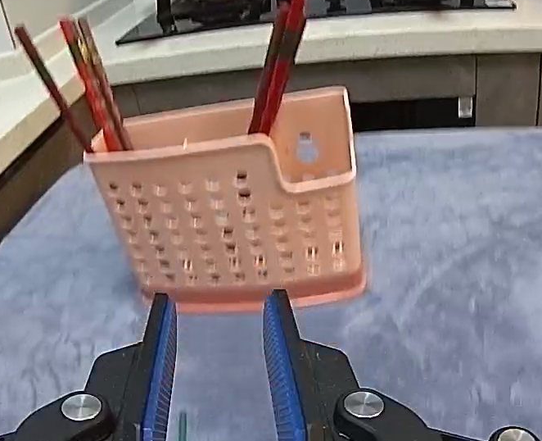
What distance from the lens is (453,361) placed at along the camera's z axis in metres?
0.32

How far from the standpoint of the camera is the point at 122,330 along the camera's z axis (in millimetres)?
400

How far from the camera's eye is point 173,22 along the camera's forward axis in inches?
37.98

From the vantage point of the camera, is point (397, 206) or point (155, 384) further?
point (397, 206)

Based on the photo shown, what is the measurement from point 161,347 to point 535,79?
0.85 meters

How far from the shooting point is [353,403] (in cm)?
8.2

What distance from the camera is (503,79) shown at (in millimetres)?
769

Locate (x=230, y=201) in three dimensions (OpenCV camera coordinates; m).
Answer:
(-0.027, -0.013, 0.342)

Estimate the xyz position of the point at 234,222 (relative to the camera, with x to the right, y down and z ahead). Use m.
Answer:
(-0.025, 0.001, 0.353)

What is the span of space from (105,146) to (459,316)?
294mm

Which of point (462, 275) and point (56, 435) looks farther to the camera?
point (462, 275)

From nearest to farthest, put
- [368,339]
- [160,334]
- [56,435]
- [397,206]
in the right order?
[56,435] → [160,334] → [368,339] → [397,206]

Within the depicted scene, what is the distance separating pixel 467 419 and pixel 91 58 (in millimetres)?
372

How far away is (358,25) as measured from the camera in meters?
0.79

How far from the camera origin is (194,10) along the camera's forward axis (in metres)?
0.99

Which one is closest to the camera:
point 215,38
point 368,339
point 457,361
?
point 457,361

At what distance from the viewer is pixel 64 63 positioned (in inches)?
34.78

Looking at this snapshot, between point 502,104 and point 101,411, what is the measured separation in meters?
0.87

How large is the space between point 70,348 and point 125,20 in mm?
952

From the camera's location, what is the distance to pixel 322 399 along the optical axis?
0.283 ft

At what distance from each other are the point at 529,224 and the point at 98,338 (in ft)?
1.27

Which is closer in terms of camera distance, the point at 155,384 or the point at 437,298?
the point at 155,384

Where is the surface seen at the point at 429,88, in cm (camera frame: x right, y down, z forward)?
(26.7, -21.5, 79.8)
